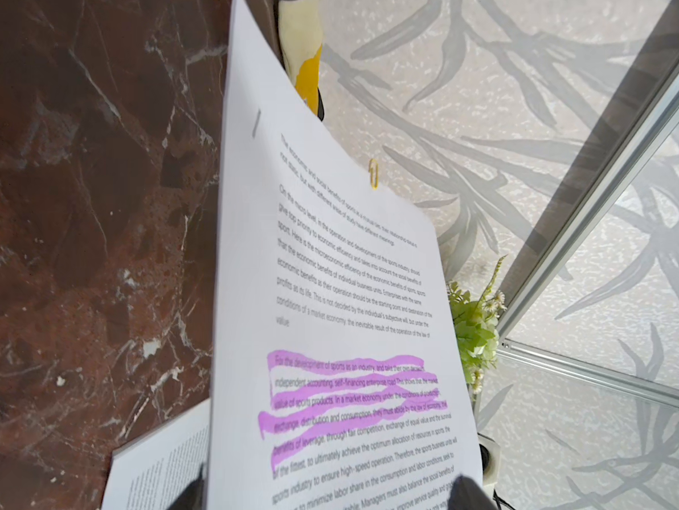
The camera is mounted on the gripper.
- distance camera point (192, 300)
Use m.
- 0.346 metres
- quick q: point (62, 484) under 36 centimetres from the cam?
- yes
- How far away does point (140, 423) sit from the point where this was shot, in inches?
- 12.2 inches
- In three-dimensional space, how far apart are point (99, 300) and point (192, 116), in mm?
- 143 millimetres
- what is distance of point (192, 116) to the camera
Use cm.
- 29.5 centimetres
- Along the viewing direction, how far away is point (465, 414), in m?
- 0.209 metres
